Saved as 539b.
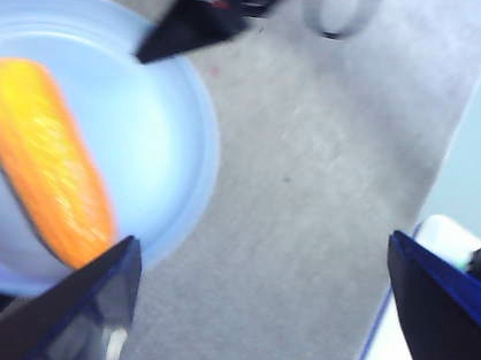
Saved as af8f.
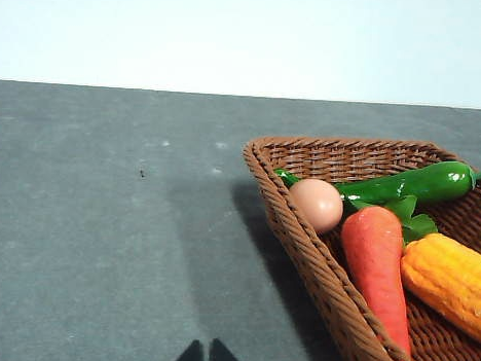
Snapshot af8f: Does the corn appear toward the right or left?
Right.
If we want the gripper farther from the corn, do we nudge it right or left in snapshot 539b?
Right.
